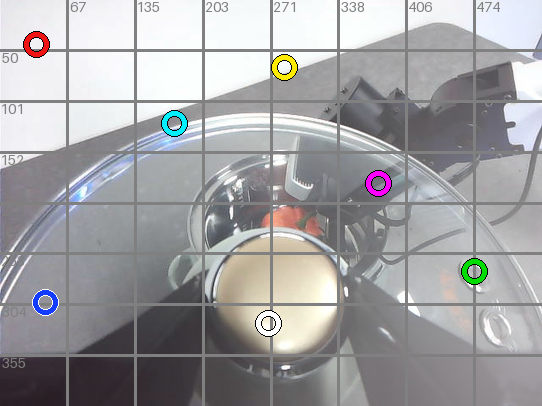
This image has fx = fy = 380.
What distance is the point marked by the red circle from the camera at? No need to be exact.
Roughly 65 centimeters.
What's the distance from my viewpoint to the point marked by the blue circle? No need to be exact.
Roughly 17 centimeters.
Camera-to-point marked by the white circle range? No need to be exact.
Roughly 10 centimeters.
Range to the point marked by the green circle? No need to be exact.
Roughly 20 centimeters.
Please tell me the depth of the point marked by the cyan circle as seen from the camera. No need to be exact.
Roughly 84 centimeters.
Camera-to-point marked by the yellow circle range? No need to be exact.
Roughly 96 centimeters.
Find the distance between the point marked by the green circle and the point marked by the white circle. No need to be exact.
Roughly 14 centimeters.
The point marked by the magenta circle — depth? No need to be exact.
Roughly 24 centimeters.
